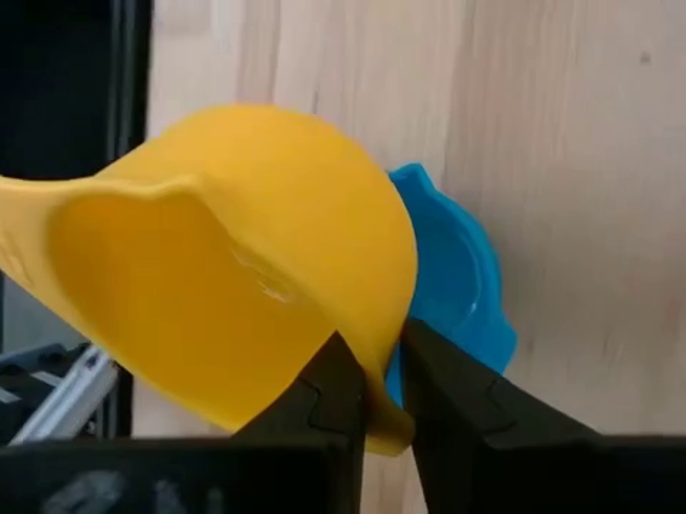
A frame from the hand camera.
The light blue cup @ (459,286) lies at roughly 16 centimetres from the camera.
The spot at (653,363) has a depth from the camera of 17 centimetres.
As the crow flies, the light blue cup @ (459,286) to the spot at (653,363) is 8 centimetres.
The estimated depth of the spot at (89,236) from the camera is 11 centimetres.
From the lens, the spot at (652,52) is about 17 centimetres away.
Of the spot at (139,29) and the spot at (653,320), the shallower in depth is the spot at (653,320).
